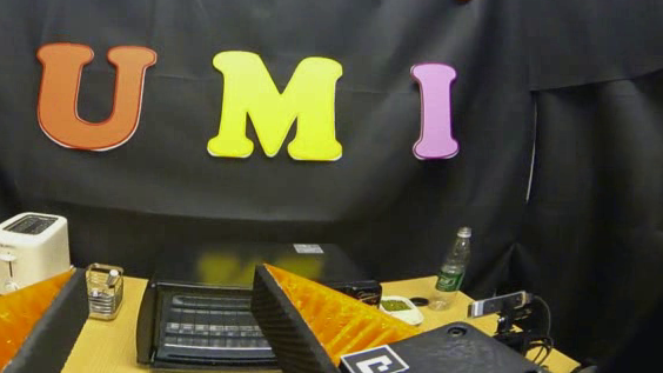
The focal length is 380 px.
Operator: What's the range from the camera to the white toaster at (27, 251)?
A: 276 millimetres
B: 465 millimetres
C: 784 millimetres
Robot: B
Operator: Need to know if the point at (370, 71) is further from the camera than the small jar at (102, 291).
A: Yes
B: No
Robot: A
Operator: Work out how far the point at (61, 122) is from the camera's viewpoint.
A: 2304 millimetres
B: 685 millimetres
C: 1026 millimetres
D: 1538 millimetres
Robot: B
